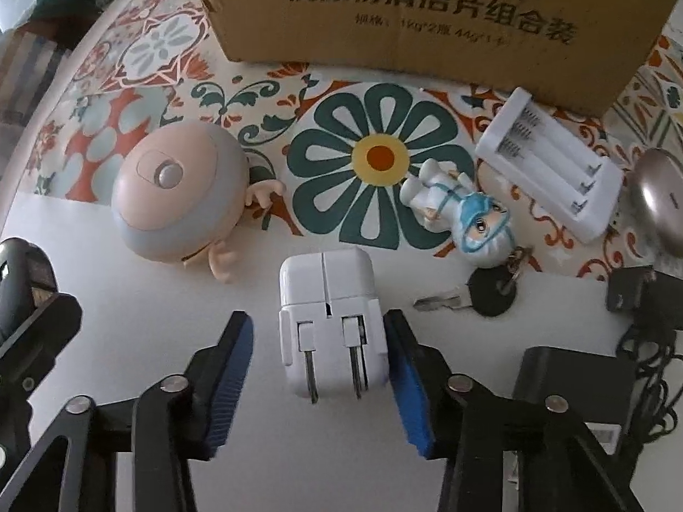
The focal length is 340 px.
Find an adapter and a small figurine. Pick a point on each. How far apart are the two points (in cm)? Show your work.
Adapter: at (329, 323), depth ≈ 9.1 cm
Small figurine: at (459, 212), depth ≈ 11.8 cm
Offset across the image ≈ 5.9 cm
Depth offset = 11.8 - 9.1 = 2.7 cm
Straight-line distance = √(offset across the image² + depth offset²) = √(5.9² + 2.7²) = 6.5 cm
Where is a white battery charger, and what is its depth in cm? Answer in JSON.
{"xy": [549, 169], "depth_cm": 13.1}
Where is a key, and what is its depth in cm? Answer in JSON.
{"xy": [470, 300], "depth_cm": 12.6}
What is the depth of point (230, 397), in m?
0.087
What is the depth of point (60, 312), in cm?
9.5
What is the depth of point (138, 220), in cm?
12.8
